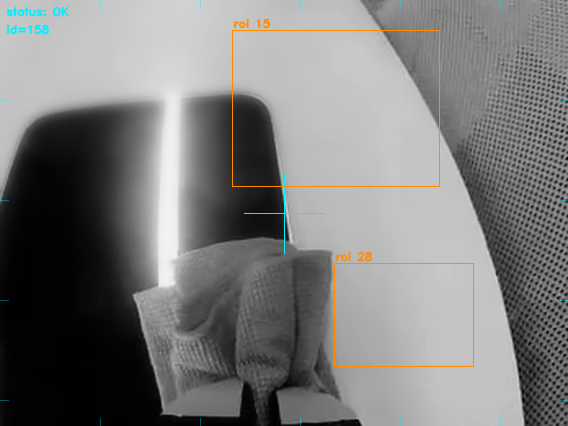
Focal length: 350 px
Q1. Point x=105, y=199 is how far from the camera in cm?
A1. approximately 15.8 centimeters

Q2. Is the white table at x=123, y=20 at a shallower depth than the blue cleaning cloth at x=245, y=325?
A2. no

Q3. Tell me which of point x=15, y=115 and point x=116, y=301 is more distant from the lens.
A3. point x=15, y=115

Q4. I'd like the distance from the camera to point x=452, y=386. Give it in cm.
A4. approximately 13.7 centimeters

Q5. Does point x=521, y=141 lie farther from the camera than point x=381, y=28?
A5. no

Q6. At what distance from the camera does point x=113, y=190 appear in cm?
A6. approximately 16.2 centimeters

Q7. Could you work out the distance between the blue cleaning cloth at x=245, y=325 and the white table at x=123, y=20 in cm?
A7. approximately 28.2 centimeters

